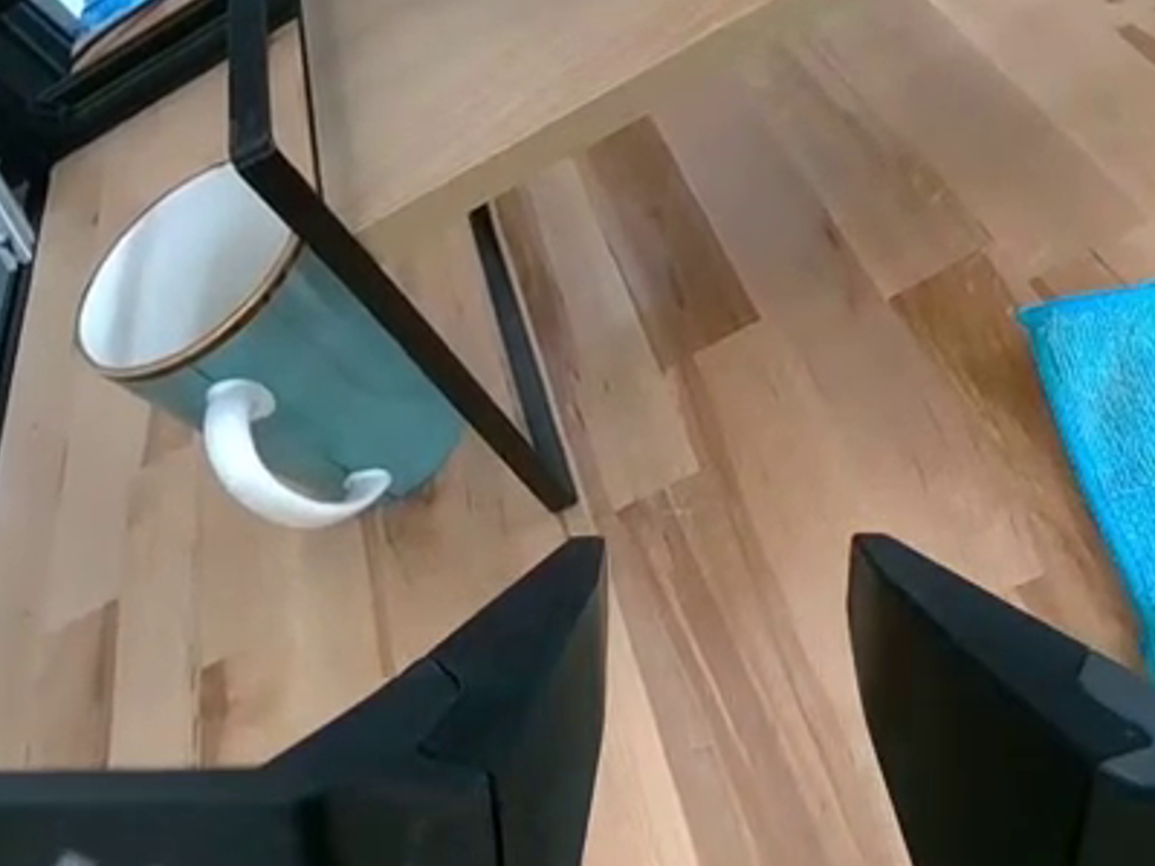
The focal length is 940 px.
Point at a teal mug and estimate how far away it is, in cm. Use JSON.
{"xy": [259, 372], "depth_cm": 30.5}
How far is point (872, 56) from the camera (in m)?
0.419
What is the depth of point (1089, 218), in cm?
33.2
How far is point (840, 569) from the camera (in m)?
0.299
